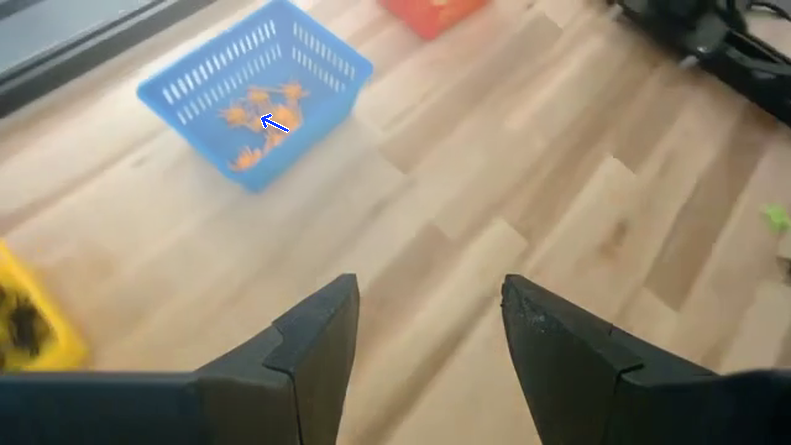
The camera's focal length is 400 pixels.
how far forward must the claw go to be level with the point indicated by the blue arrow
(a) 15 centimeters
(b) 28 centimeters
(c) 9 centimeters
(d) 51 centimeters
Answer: b
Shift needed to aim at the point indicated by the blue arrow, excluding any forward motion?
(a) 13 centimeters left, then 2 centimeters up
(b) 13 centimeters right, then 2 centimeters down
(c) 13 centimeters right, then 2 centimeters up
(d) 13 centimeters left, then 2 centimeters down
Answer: a
